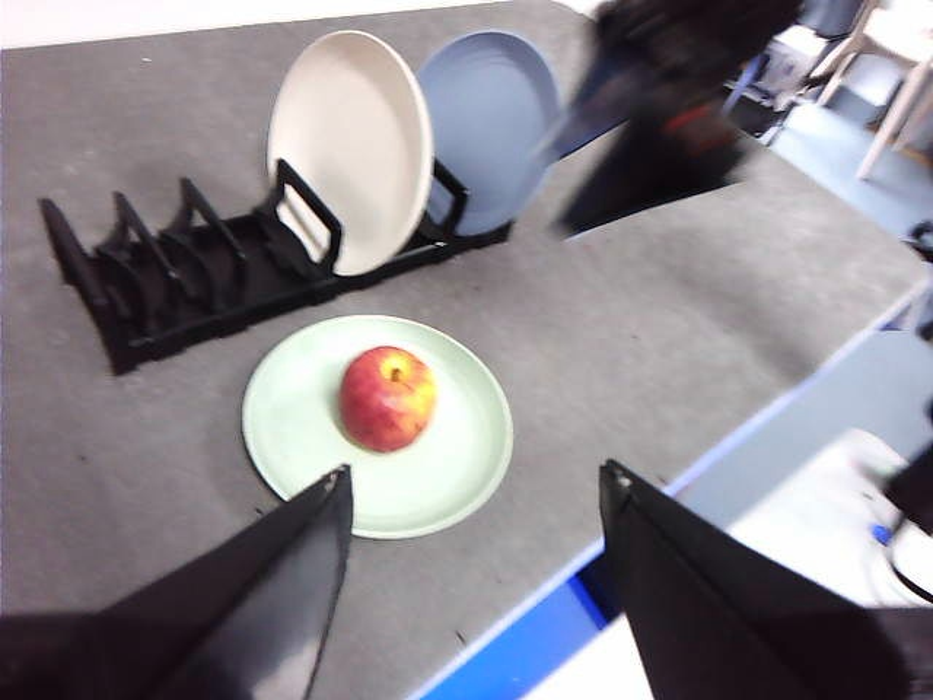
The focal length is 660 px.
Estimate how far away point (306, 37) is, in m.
0.885
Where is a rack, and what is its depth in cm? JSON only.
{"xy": [164, 292], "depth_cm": 52.6}
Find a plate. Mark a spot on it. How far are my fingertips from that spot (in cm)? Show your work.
Where the fingertips would meet: pixel (476, 484), depth ~ 13.3 cm
Plate: pixel (416, 489), depth ~ 48.8 cm
Forward = object depth - fingertip depth = 48.8 - 13.3 = 35.5 cm
Right of the fingertips ~ -4.5 cm
Down from the fingertips ~ 7.5 cm
Distance = sqrt(forward**2 + right**2 + down**2) = sqrt(35.5**2 + (-4.5)**2 + 7.5**2) = 36.6 cm
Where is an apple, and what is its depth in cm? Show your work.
Pixel: (387, 387)
Opposite edges: (387, 346), (387, 451)
Span in pixels = 451 - 346 = 105 px
Actual span ~ 7.7 cm
Distance from the camera = focal length * actual span / span in pixels = 660 * 7.7 / 105 = 48.4 cm
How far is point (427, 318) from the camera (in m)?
0.609
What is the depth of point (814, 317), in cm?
74.2
